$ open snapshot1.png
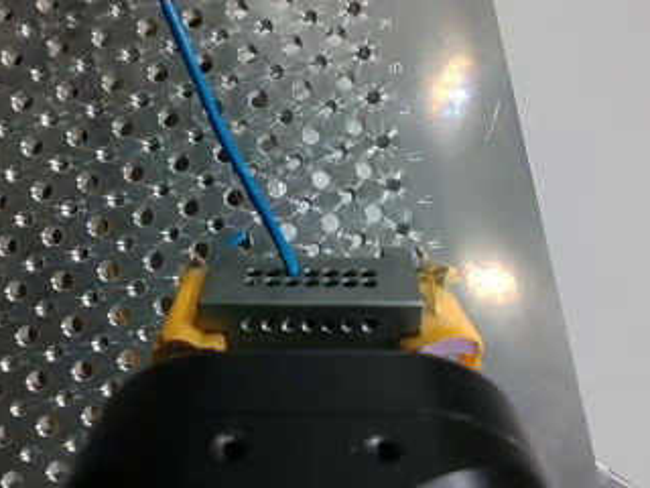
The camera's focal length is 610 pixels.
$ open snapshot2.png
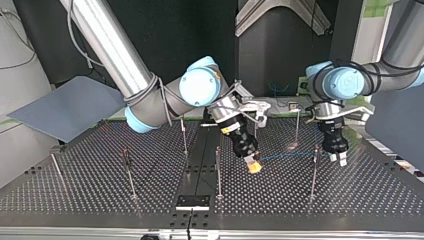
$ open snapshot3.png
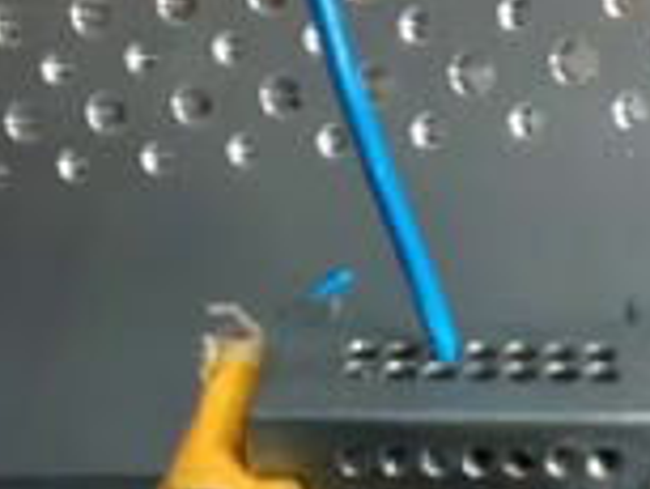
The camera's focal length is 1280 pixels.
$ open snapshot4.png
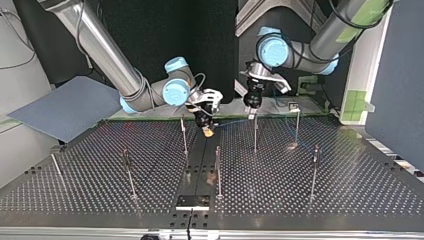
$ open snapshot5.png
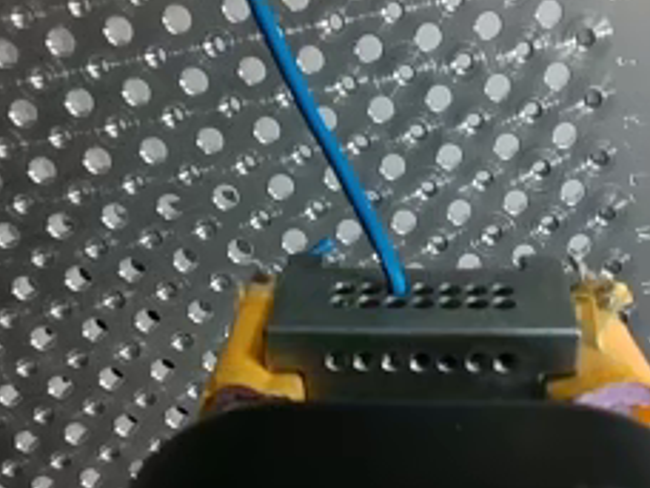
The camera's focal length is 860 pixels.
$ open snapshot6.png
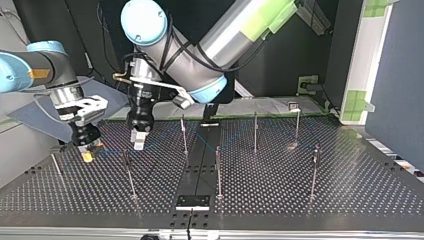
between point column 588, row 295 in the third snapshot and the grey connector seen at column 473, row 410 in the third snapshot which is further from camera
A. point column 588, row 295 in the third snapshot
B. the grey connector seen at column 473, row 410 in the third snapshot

A.

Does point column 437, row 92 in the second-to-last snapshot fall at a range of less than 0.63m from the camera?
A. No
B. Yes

B.

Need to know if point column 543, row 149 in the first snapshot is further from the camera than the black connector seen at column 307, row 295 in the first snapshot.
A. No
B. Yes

B.

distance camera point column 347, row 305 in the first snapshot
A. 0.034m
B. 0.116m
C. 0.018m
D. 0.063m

B.

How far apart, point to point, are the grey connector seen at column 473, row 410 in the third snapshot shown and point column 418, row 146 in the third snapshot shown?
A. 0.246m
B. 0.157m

B.

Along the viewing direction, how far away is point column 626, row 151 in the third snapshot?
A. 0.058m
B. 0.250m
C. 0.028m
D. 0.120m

B.

